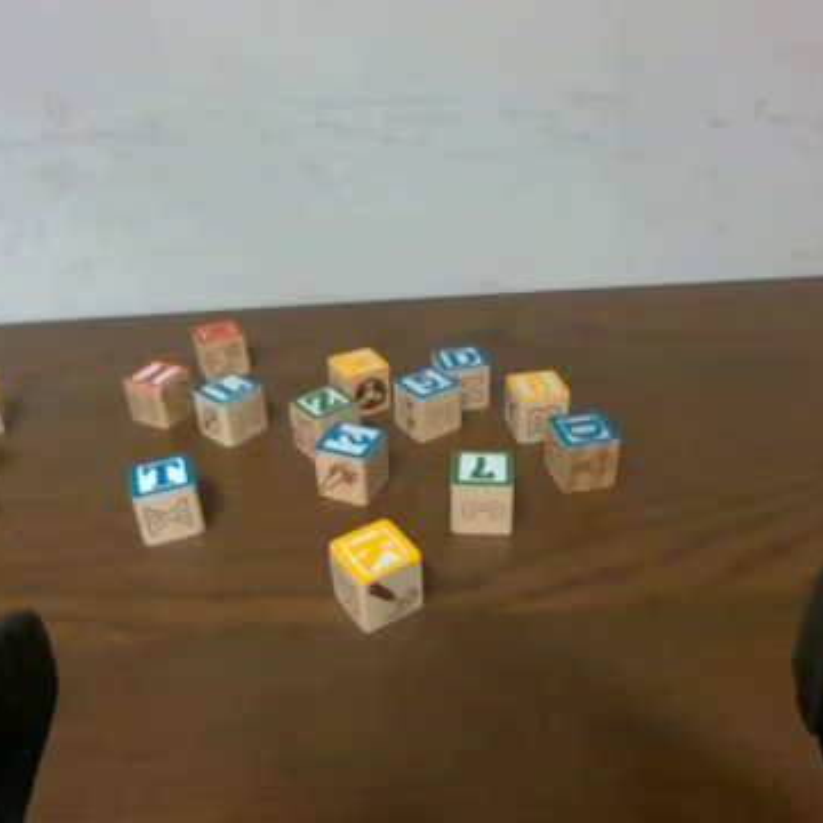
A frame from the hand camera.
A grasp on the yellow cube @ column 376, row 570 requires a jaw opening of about 4.1 cm.
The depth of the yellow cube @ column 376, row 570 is 30.4 cm.
